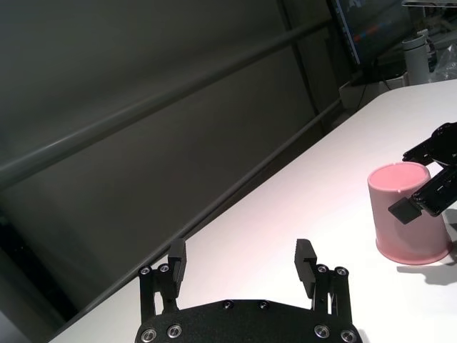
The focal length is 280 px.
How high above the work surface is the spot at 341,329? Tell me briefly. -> It's 144 mm up.
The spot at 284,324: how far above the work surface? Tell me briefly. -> It's 152 mm up.
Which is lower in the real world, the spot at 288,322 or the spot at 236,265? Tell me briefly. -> The spot at 236,265 is lower.
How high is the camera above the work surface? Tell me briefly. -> The camera is at 239 mm.
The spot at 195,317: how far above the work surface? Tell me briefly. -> It's 163 mm up.
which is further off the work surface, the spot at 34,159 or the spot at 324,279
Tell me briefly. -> It's the spot at 34,159.
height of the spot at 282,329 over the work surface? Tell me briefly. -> Its height is 152 mm.
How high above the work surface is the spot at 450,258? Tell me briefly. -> It's 0 mm up.
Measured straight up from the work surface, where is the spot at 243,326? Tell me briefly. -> Its height is 157 mm.
